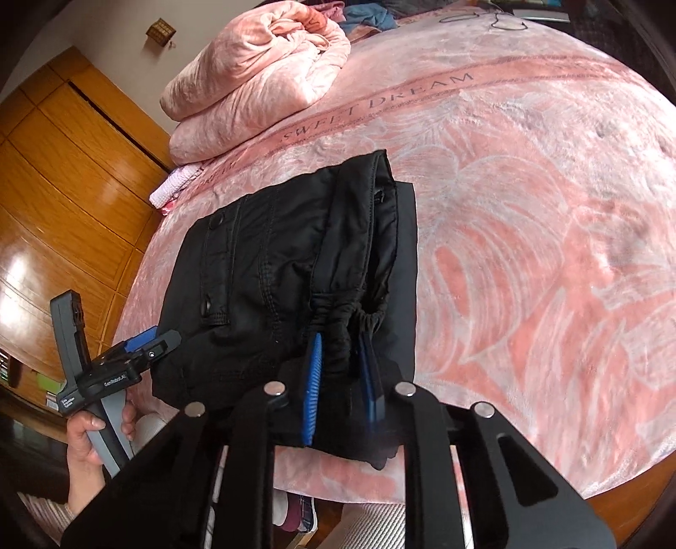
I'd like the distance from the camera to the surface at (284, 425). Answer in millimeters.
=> Around 66 millimeters.
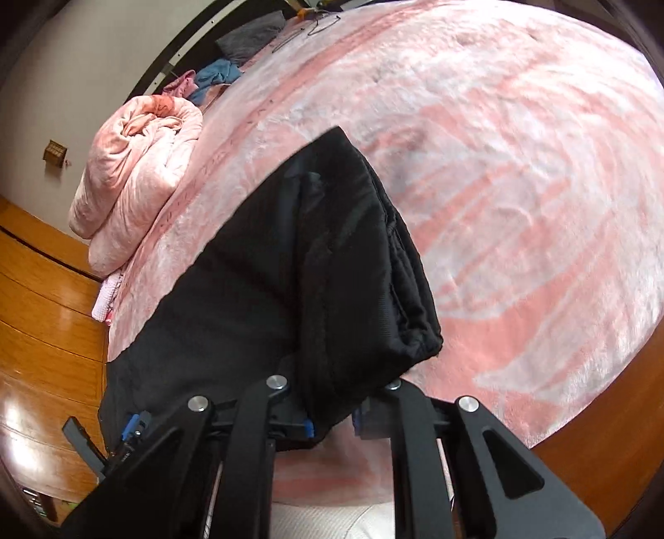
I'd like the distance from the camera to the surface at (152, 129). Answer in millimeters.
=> Around 605 millimeters.
